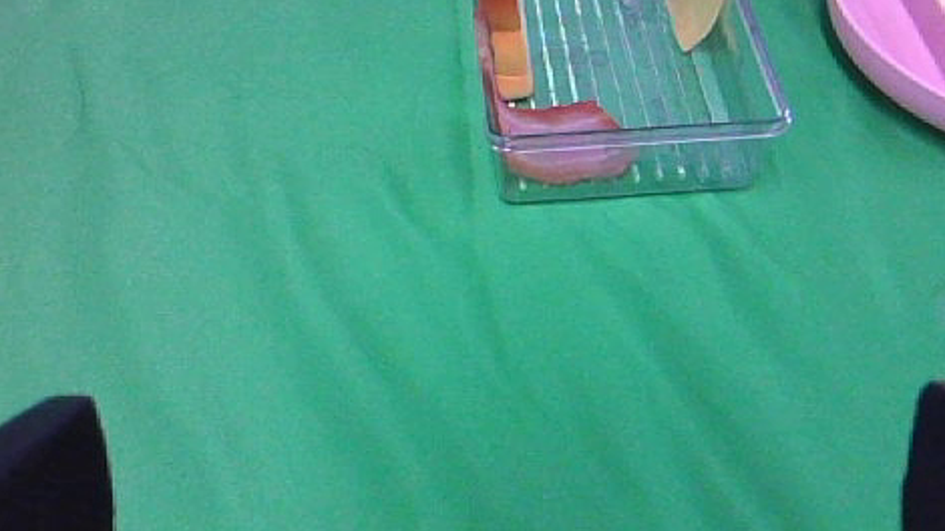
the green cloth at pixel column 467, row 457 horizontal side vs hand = left
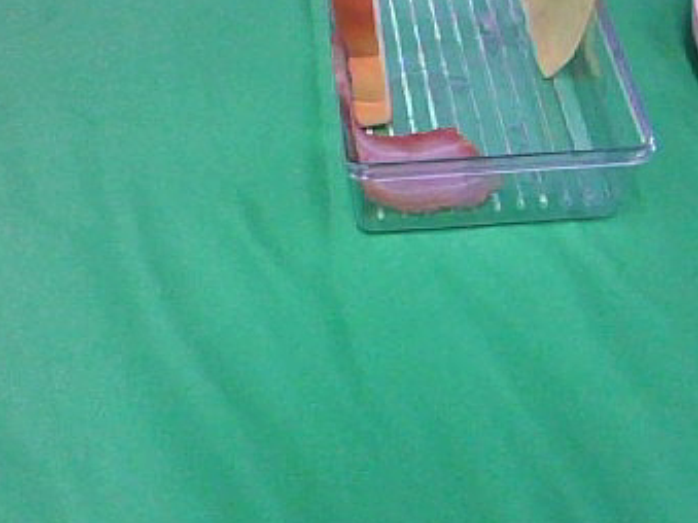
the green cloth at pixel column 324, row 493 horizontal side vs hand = left
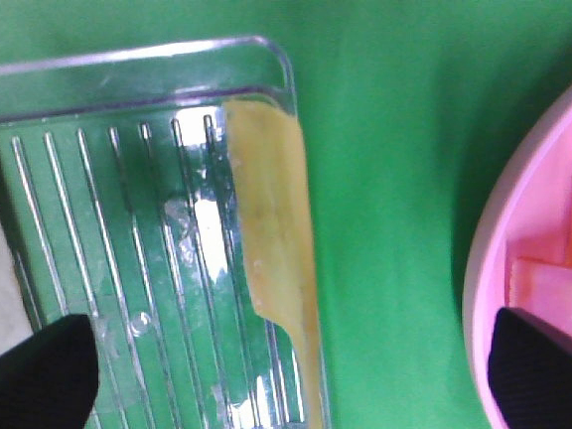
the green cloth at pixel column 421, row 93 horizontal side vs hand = right
